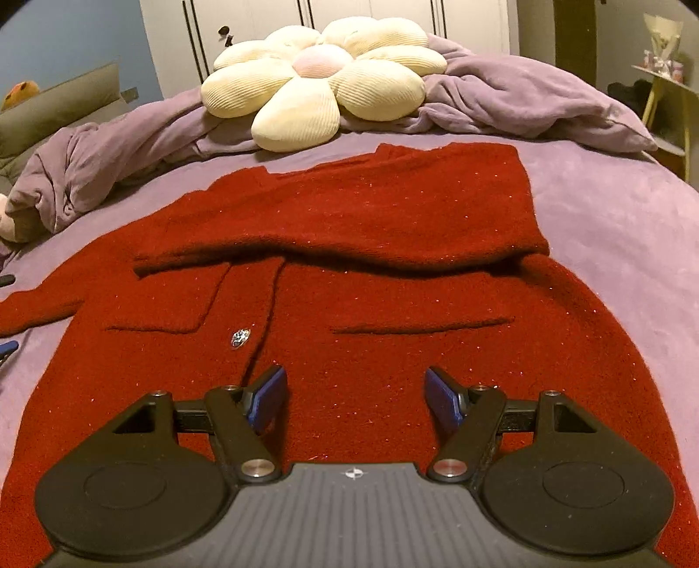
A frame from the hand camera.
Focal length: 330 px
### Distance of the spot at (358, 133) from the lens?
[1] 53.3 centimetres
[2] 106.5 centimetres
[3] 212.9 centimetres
[1]

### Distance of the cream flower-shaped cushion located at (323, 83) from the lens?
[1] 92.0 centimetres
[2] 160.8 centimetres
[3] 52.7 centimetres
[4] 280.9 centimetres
[3]

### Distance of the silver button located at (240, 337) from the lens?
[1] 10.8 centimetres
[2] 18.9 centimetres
[2]

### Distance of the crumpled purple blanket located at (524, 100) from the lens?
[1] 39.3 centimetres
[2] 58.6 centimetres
[1]

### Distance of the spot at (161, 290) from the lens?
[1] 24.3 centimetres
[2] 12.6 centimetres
[1]

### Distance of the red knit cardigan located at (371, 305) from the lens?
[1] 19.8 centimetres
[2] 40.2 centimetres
[1]

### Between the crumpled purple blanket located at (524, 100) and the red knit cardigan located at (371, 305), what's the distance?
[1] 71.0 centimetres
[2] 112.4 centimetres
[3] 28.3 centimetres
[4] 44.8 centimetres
[4]

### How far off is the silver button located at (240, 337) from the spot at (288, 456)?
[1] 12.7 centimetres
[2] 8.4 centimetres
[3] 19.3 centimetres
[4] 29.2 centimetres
[2]

